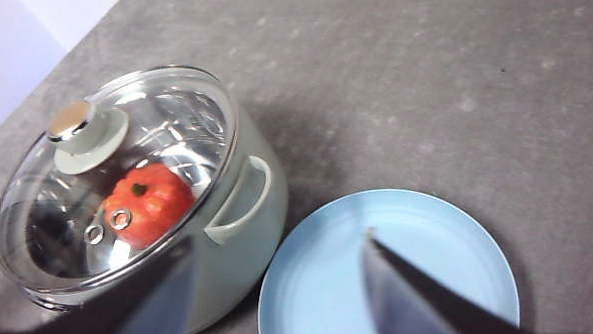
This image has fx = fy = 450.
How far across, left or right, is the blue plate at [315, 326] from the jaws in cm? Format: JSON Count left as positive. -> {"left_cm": -3.0}
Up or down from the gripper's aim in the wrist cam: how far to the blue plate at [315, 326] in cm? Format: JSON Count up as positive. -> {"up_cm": -19.6}
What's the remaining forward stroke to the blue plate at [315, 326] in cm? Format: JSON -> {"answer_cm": 18.9}
